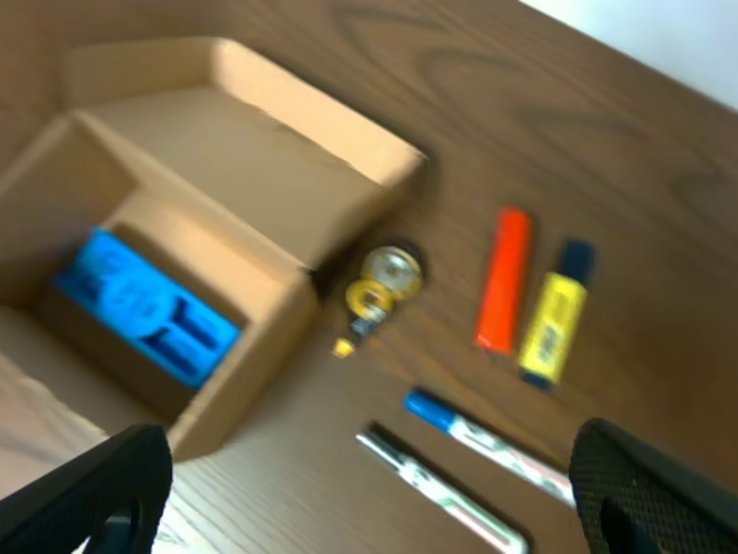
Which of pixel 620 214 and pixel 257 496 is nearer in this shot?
pixel 257 496

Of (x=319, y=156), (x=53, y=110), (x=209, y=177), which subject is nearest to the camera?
(x=209, y=177)

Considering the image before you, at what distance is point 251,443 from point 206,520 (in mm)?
59

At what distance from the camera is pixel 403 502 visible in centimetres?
35.0

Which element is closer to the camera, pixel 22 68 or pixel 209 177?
pixel 209 177

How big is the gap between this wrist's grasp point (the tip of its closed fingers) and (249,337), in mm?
197

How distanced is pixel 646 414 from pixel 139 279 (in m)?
0.385

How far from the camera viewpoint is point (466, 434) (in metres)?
0.349

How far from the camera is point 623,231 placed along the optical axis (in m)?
0.401

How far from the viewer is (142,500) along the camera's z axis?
85mm

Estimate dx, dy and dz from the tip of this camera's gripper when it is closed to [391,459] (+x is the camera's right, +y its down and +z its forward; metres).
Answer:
(0.016, 0.092, 0.250)

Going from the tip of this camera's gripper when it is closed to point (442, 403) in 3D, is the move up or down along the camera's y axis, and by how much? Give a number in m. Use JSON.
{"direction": "down", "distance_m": 0.059}

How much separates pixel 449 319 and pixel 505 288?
0.169 feet

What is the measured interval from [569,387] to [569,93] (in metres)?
0.253

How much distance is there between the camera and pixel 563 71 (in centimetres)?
44.2

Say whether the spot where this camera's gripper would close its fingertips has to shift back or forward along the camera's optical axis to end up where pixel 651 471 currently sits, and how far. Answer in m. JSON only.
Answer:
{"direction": "back", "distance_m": 0.023}

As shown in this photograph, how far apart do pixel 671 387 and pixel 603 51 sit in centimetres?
29.6

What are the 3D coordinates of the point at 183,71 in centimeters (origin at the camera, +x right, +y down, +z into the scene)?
(-15.2, -16.8, 40.5)

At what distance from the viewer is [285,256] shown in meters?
0.293

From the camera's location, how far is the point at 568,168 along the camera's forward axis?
416 mm

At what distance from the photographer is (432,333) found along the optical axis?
1.250 feet

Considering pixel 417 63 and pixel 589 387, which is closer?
pixel 589 387

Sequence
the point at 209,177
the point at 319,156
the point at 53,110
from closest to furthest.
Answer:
the point at 209,177 → the point at 319,156 → the point at 53,110

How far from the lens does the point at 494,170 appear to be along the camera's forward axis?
416mm

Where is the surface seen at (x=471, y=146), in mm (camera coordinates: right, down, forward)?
(87, -110, 422)

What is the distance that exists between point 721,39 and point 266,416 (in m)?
0.457

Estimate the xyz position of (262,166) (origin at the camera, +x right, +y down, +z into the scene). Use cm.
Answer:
(-7.3, -7.6, 34.2)
